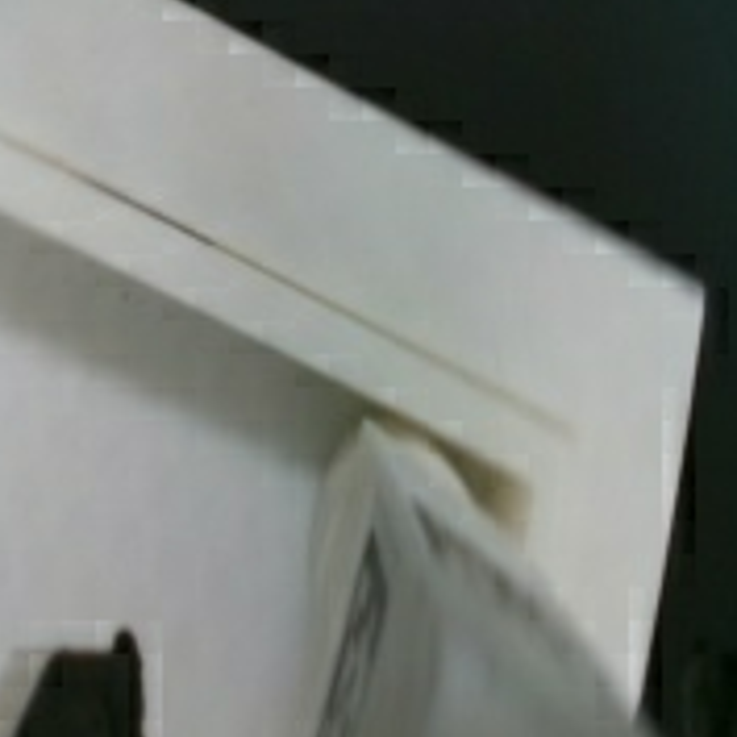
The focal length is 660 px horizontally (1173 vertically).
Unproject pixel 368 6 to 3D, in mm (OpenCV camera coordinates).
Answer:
(0, -43, 137)

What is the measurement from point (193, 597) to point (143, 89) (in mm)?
61

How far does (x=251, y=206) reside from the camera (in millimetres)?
108

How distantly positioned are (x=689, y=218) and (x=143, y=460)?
0.121 meters

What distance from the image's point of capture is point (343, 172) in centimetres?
11.0

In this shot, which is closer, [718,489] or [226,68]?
[226,68]

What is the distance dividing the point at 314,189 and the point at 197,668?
0.065 meters

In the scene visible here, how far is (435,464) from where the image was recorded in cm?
11.4

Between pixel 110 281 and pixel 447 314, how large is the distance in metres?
0.068

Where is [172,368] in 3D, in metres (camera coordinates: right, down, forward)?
(-0.040, 0.000, 0.134)

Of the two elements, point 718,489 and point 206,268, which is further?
point 718,489

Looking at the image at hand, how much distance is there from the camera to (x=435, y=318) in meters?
0.112

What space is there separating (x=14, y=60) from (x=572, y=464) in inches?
3.92

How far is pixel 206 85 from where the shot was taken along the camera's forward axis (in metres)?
0.107

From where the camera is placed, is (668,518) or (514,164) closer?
(668,518)

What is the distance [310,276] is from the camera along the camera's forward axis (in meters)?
0.110

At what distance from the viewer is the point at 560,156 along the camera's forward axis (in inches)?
5.61

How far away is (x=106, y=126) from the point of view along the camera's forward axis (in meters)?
0.106

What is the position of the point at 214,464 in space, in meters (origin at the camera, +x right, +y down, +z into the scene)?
(-0.032, 0.011, 0.136)

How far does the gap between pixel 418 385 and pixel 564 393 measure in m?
0.026

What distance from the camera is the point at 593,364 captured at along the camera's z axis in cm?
11.5
